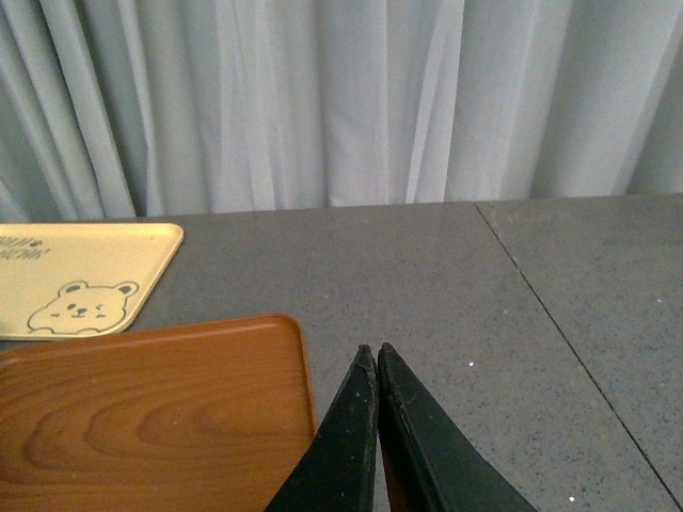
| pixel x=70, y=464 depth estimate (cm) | 32.4 |
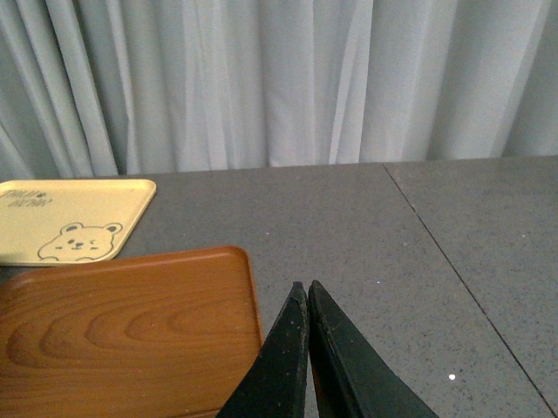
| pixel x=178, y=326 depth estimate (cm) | 37.6 |
